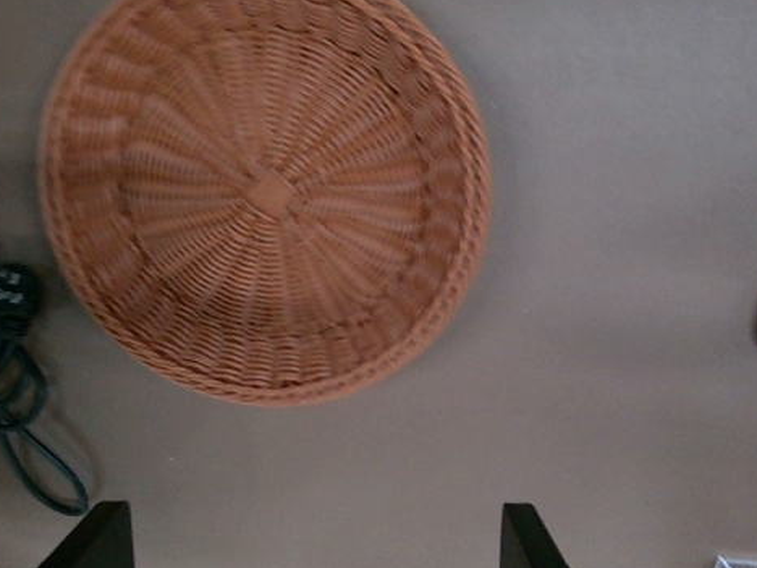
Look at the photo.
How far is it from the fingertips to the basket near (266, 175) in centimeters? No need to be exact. It's 32cm.
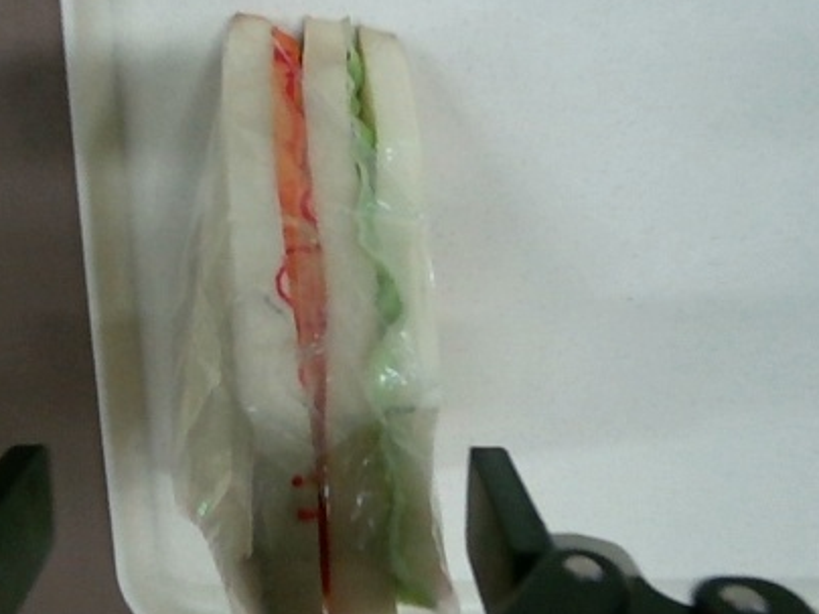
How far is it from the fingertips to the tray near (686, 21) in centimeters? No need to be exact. It's 16cm.
